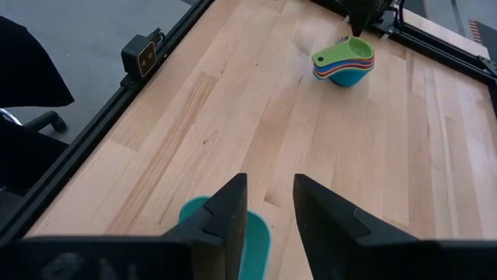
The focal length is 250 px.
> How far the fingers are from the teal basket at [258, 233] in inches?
8.1
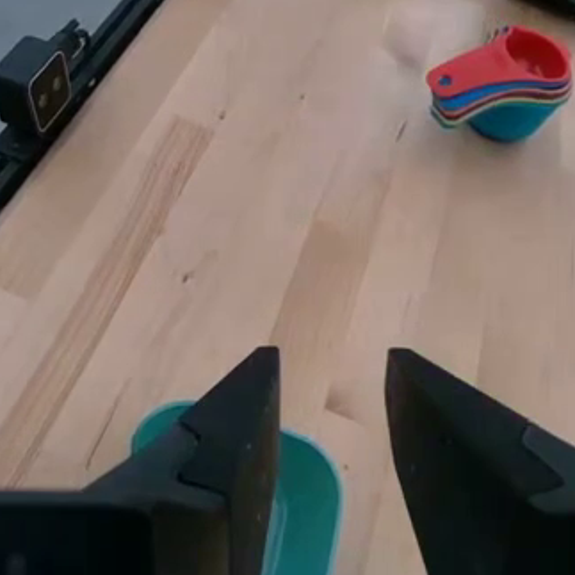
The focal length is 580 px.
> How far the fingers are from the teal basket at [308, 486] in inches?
8.3
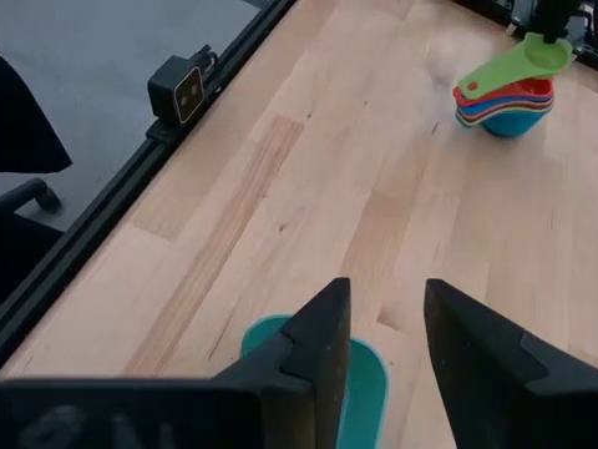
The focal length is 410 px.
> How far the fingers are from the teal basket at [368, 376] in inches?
8.1
